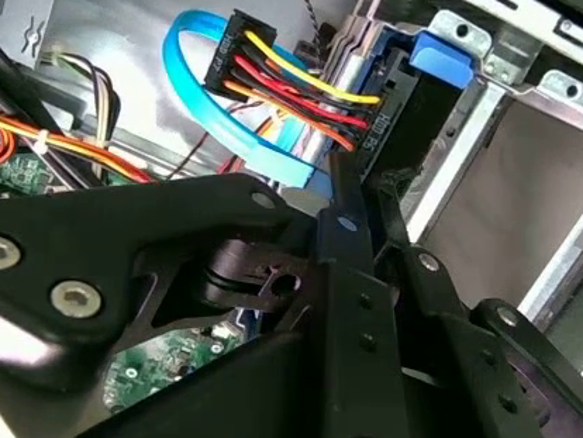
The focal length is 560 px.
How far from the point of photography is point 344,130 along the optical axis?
0.516 feet

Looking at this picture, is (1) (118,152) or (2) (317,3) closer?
(2) (317,3)

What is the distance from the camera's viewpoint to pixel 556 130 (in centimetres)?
22.5

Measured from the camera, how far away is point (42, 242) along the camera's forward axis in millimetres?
77

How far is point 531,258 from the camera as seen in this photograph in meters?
0.209

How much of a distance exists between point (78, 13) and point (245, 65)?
18.4 centimetres

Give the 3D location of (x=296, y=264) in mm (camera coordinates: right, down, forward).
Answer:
(1, 9, 114)

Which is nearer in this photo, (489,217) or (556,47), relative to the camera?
(556,47)

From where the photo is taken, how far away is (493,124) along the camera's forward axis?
0.982 ft

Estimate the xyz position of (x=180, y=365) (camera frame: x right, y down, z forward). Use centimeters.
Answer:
(-7.0, 9.4, 35.7)

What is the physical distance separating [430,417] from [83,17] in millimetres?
287

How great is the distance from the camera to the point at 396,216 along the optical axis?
0.139 m

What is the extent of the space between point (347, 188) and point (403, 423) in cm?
7.3

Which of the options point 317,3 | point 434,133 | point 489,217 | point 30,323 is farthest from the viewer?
point 317,3

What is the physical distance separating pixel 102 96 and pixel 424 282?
192mm

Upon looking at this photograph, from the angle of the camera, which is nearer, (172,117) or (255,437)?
(255,437)

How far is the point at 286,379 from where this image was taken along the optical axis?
0.261 ft

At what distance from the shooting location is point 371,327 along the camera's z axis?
86 mm

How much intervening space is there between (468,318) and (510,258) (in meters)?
0.122

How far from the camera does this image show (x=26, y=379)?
0.069 metres

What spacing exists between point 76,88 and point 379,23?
20.8 cm

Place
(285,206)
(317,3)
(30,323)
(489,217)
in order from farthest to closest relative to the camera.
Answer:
1. (317,3)
2. (489,217)
3. (285,206)
4. (30,323)

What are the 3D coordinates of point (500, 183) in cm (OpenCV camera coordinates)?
(10.1, -1.7, 26.4)
